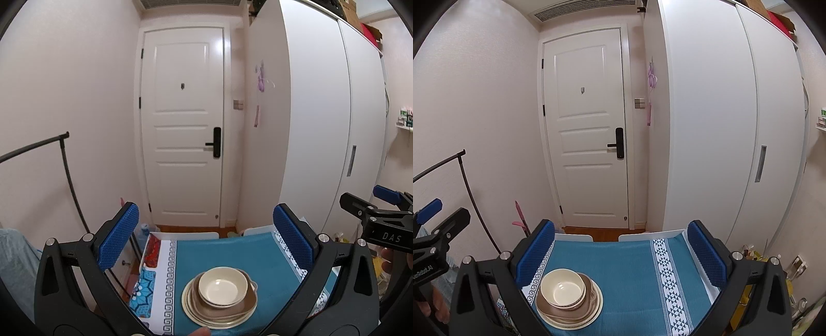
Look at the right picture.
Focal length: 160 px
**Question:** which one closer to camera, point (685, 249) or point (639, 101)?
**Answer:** Point (685, 249)

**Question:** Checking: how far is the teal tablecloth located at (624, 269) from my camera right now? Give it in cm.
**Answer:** 51.9 centimeters

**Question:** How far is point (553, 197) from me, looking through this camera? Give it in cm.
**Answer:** 174.1 centimeters

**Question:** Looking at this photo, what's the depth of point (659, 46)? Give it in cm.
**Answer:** 47.8 centimeters

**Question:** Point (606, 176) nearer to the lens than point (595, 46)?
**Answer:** Nope

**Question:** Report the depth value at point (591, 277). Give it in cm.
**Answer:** 48.3 centimeters

